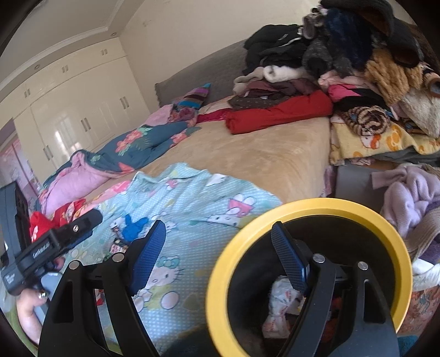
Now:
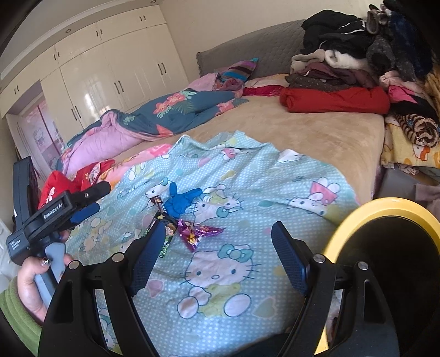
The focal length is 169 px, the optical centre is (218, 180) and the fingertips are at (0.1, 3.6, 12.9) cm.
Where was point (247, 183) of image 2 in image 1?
[182, 208]
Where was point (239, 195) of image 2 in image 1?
[175, 218]
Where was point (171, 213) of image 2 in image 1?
[127, 238]
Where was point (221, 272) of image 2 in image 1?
[158, 277]
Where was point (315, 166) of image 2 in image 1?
[235, 185]
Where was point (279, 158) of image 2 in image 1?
[207, 183]
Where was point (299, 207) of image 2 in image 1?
[217, 222]
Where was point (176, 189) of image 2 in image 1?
[131, 219]
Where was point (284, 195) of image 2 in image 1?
[207, 213]
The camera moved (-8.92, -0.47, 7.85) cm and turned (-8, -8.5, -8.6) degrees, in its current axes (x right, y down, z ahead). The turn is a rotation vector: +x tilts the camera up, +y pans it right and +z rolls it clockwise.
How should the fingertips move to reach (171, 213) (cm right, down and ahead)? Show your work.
Match in image 1: (127, 238)
Lens distortion: too large to triangulate
Depth ≈ 31.1 cm
Right of the camera ≈ -9.1 cm
Down from the camera ≈ 6.4 cm
Offset = (right, down, depth) − fingertips = (-9.1, 6.4, 31.1) − (0.1, 3.6, 12.9) = (-9.2, 2.8, 18.2) cm
Between the fingers? no
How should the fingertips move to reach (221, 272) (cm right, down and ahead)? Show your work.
Match in image 1: (158, 277)
Lens distortion: too large to triangulate
Depth ≈ 19.9 cm
Right of the camera ≈ 0.4 cm
Down from the camera ≈ 12.2 cm
Offset = (right, down, depth) − fingertips = (0.4, 12.2, 19.9) − (0.1, 3.6, 12.9) = (0.3, 8.6, 7.0) cm
Between the fingers? no
